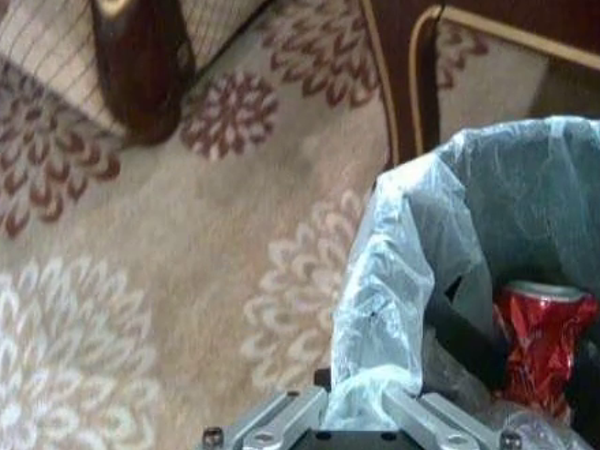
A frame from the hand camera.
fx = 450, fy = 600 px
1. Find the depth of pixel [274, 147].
I'd say 0.955 meters.
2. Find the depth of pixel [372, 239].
I'd say 0.216 meters.
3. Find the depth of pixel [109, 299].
I'd say 0.810 meters.
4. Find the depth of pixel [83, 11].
I'd say 0.801 meters.
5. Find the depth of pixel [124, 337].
I'd say 0.766 meters.
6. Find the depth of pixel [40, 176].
I'd say 0.998 meters.
